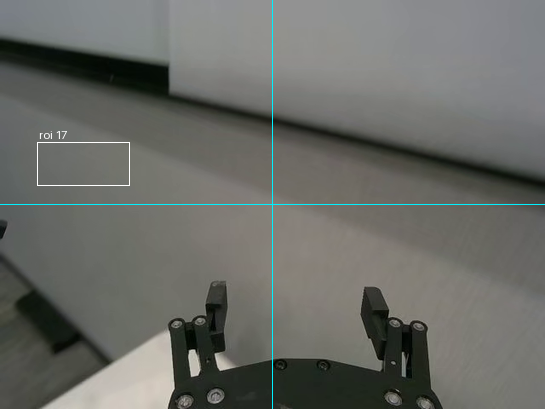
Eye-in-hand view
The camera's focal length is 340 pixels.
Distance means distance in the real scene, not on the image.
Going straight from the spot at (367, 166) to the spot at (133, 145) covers 0.46 m.
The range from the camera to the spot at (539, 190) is 0.36 m.
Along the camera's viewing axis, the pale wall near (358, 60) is 0.39 m out.
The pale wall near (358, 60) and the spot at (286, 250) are 0.30 m apart.
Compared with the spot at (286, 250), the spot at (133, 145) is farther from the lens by 0.10 m.
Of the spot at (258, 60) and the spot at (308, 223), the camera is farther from the spot at (308, 223).
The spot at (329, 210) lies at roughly 0.50 m from the camera.
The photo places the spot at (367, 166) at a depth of 0.45 m.
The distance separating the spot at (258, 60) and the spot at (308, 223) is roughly 0.25 m.
